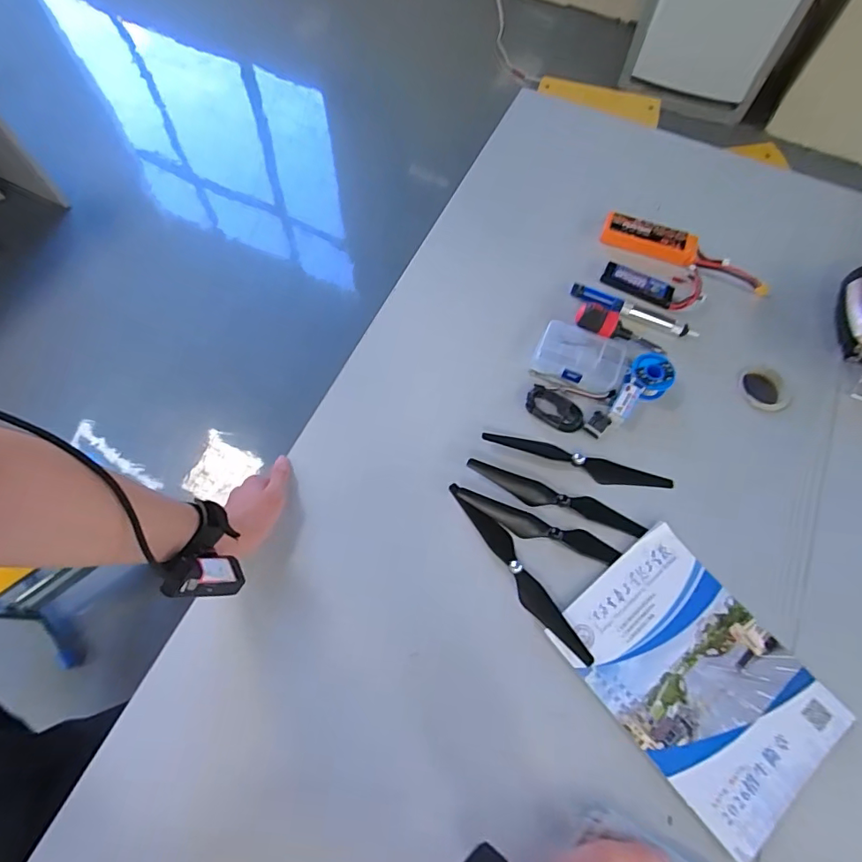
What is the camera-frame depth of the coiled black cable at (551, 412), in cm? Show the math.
Edges: (526, 394), (584, 427)
Physical size across the line of sight ≈ 8.4 cm
Size in pixels = √((584 − 526)² + (427 − 394)²) = 67 px
Focal length ≈ 500 px
Distance from the camera = focal length × physical size ÷ size in pixels = 500 × 8.4 ÷ 67 = 62.7 cm
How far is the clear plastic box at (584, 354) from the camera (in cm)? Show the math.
Edges: (536, 345), (623, 380)
Physical size across the line of sight ≈ 12.4 cm
Size in pixels = √((623 − 536)² + (380 − 345)²) = 94 px
Distance from the camera = focal length × physical size ÷ size in pixels = 500 × 12.4 ÷ 94 = 66.0 cm
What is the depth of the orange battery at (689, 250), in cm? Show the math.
Edges: (601, 232), (765, 286)
Physical size across the line of sight ≈ 24.8 cm
Size in pixels = √((765 − 601)² + (286 − 232)²) = 173 px
Distance from the camera = focal length × physical size ÷ size in pixels = 500 × 24.8 ÷ 173 = 71.7 cm
